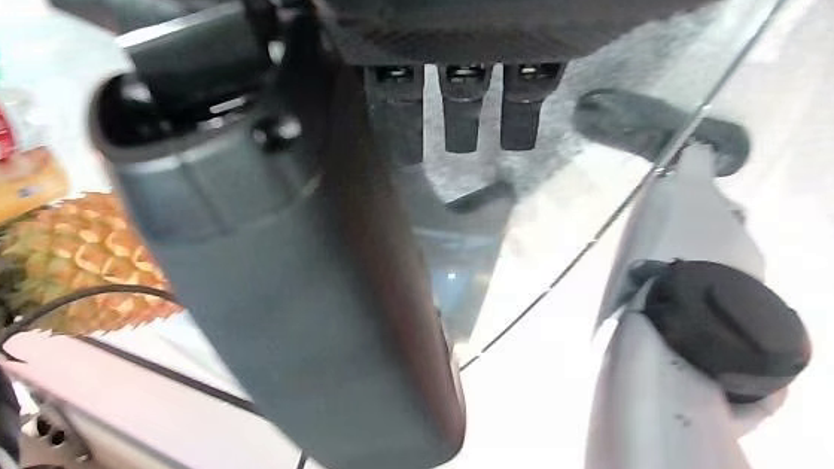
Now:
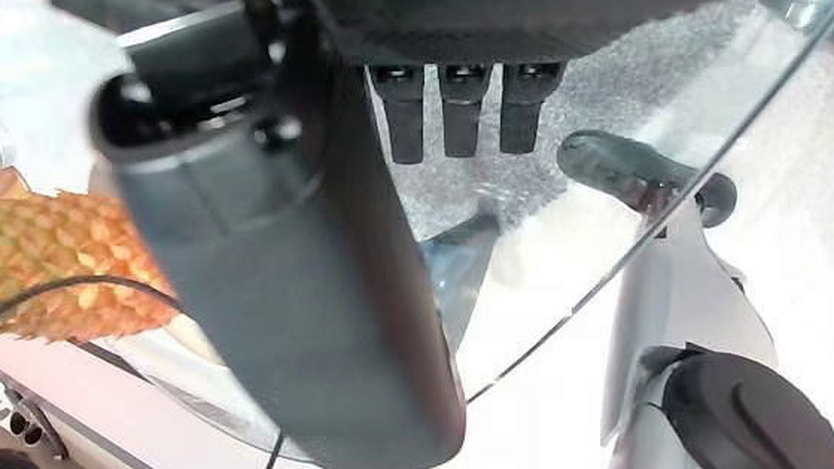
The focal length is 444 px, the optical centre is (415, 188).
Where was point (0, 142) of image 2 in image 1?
[34, 121]
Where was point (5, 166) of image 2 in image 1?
[39, 145]
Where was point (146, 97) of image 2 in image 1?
on the gripper
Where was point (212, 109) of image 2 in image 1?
on the gripper
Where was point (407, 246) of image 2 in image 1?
on the gripper
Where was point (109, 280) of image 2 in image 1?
hidden
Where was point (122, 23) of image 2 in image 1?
on the gripper
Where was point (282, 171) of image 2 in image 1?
on the gripper
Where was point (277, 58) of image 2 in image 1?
on the gripper
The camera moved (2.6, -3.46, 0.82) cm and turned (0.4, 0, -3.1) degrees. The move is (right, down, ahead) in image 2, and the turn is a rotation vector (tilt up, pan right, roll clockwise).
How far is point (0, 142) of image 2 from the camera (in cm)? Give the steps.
Same point in image 1: (34, 121)
Lens distortion: small
Without the rotation = (34, 121) rotated by (-0.4, 0, 3.1) degrees = (39, 104)
Parallax in x = 39 - 0 = 39 px
Pixels from centre = 39 - 415 = -376 px
Depth = (focal length · move right - pixels from centre · move ahead) / parallax = (444 · 2.6 - (-376) · 0.82) / 39 = (1154.4 - (-308.32)) / 39 = 1462.72 / 39 = 37.5 cm
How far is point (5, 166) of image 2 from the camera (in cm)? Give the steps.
Same point in image 1: (39, 145)
Lens distortion: small
Without the rotation = (39, 145) rotated by (-0.4, 0, 3.1) degrees = (42, 128)
Parallax in y = 128 - 166 = -38 px
Pixels from centre = 128 - 188 = -60 px
Depth = (focal length · move down - pixels from centre · move ahead) / parallax = (444 · (-3.46) - (-60) · 0.82) / (-38) = (-1536.24 - (-49.2)) / (-38) = -1487.04 / (-38) = 39.1 cm
